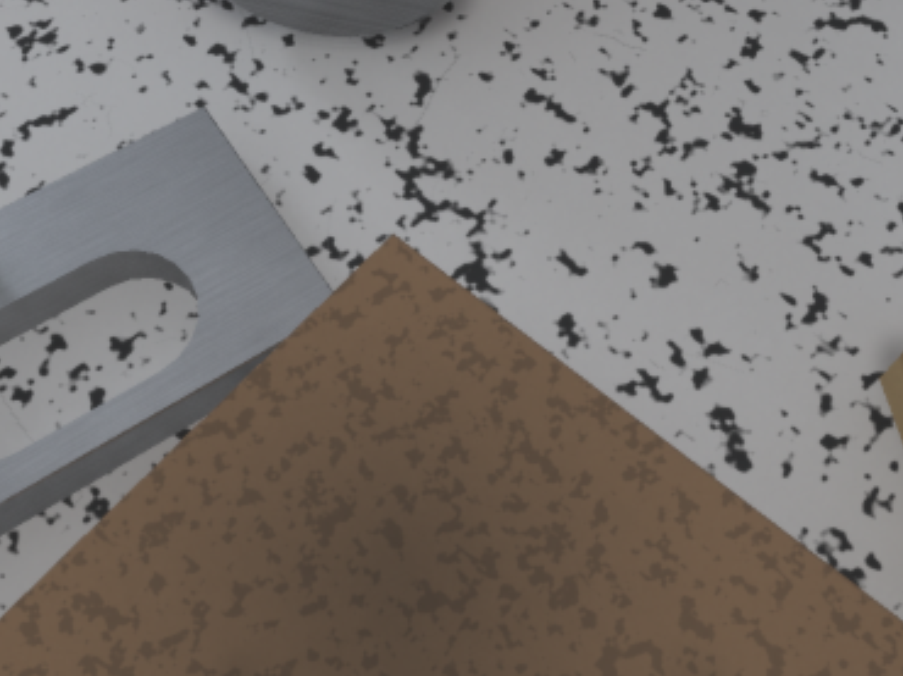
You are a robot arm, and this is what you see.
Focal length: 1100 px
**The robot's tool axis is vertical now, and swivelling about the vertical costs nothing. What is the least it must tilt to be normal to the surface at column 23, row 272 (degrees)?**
0 deg

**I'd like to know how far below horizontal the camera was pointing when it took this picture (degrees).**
65 deg

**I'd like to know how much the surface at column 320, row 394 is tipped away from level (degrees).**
0 deg

